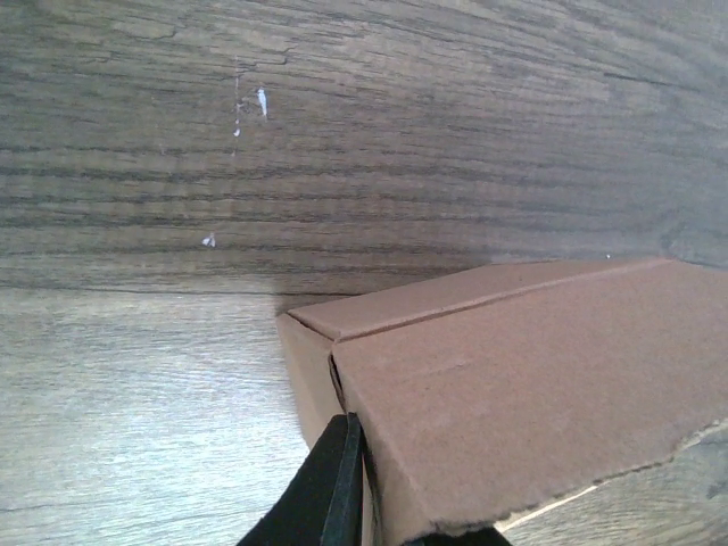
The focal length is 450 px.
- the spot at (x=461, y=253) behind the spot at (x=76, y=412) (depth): 4.9 cm.
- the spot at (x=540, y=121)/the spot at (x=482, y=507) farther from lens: The spot at (x=540, y=121).
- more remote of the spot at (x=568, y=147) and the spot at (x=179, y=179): The spot at (x=568, y=147).
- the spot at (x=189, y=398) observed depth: 18.8 cm.
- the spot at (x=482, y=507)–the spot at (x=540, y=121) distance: 21.9 cm.
